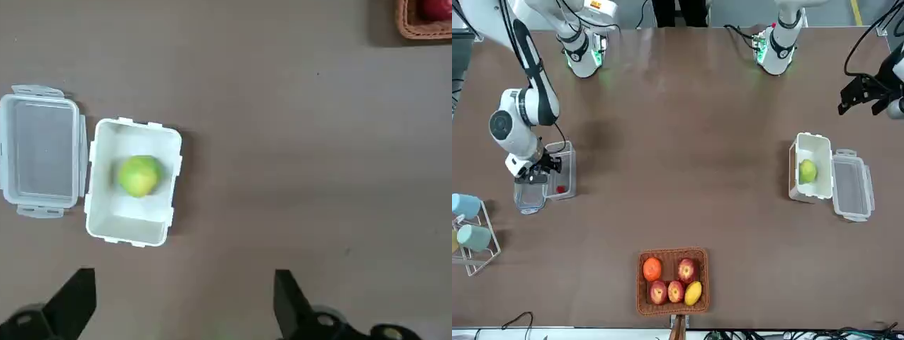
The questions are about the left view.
Q1. how far do I still have to push forward to be even with the white box located at column 132, row 238
I need it in cm. No need to be exact.
A1. 40 centimeters

Q2. what's the side-to-side gap from the fingers to the apple located at column 139, row 177
I need it in cm. No need to be exact.
A2. left: 12 centimeters

Q3. How far ahead of the fingertips is the apple located at column 139, row 177, measured along the gripper's pointing direction? I need it in cm. No need to be exact.
A3. 42 centimeters

